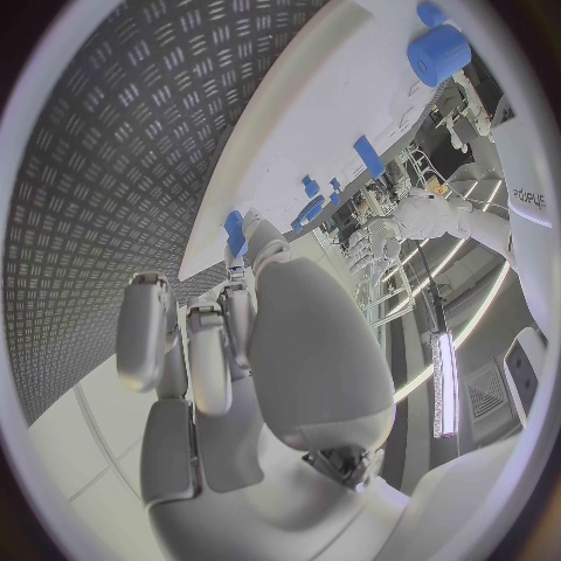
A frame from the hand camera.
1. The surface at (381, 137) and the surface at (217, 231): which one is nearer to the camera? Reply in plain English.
Looking at the surface at (381, 137) and the surface at (217, 231), the camera sits closer to the surface at (217, 231).
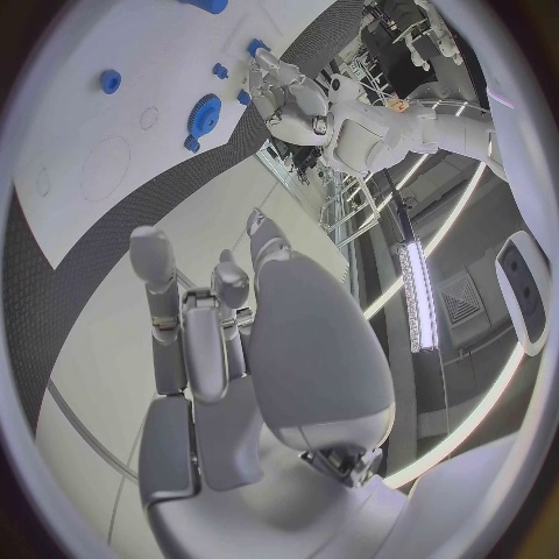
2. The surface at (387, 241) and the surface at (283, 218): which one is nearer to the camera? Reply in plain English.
Looking at the surface at (387, 241) and the surface at (283, 218), the camera sits closer to the surface at (283, 218).
